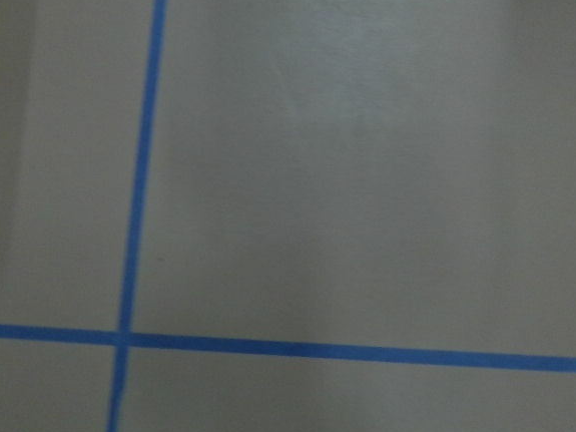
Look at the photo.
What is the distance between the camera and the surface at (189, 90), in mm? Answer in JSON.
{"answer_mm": 342}

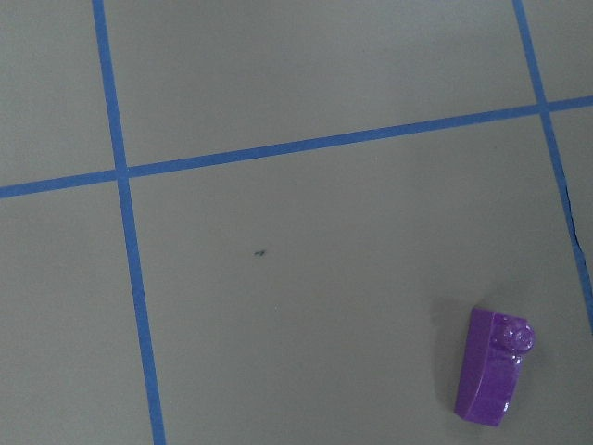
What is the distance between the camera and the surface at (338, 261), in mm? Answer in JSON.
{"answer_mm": 386}

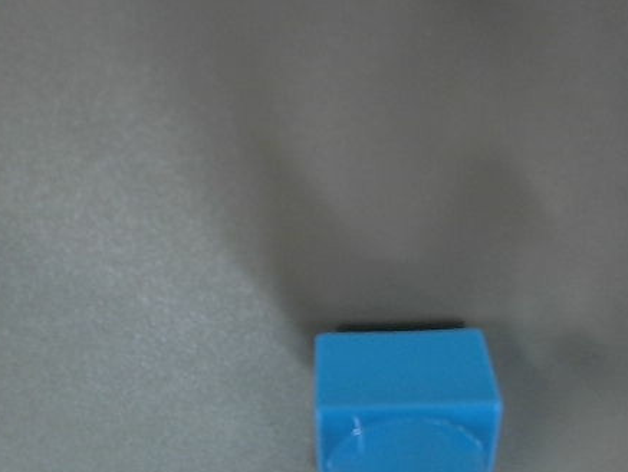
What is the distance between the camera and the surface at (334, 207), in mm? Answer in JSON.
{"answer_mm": 115}

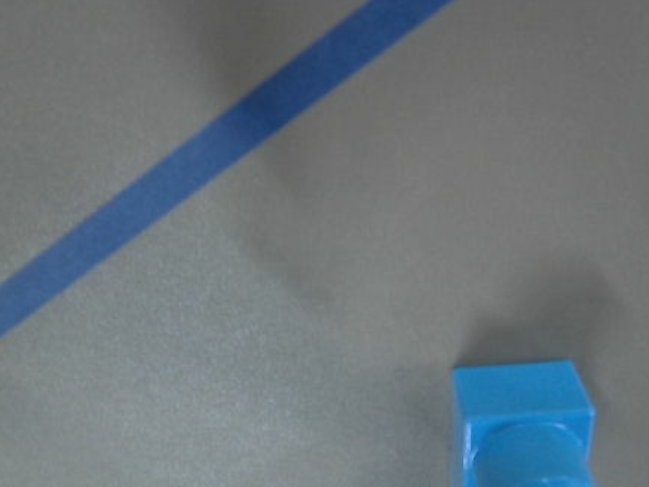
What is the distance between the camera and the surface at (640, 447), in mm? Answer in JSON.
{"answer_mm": 196}

